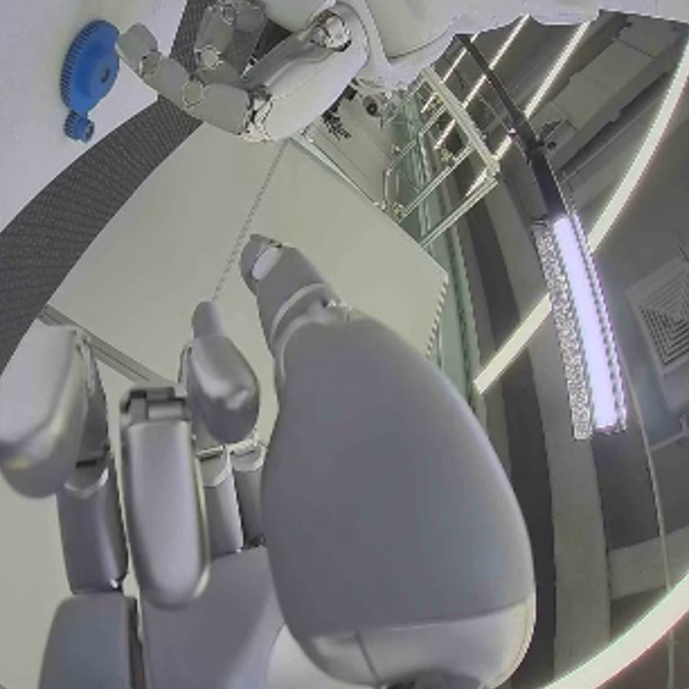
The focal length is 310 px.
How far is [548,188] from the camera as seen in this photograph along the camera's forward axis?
1.781ft

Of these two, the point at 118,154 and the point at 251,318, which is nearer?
the point at 118,154

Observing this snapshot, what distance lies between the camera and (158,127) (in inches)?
12.99

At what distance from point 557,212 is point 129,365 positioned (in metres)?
1.037

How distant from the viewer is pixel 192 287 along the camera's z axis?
0.745 m

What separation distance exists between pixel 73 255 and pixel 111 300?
18.72 inches

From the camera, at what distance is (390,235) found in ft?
3.430

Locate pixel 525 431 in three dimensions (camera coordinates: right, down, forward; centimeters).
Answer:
(114.4, 41.3, 171.3)

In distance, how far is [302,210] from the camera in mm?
892

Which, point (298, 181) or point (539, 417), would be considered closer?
point (298, 181)

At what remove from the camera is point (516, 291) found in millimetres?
1997

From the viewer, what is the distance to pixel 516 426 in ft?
5.789

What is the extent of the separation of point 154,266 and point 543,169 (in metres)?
0.948

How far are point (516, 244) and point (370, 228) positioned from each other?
1.637m

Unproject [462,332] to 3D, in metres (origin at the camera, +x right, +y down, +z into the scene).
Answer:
(0.806, -0.070, 2.008)

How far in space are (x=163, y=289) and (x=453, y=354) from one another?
1.802m

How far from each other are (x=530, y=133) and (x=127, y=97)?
71.2cm

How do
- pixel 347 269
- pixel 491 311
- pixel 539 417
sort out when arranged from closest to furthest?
pixel 347 269 < pixel 539 417 < pixel 491 311

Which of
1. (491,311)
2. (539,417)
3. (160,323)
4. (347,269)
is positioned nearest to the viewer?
(160,323)

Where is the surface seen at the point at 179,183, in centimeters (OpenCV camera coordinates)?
(-44.0, -36.2, 70.6)

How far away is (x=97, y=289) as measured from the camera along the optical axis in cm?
61.2

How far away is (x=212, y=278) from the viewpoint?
77.2 centimetres
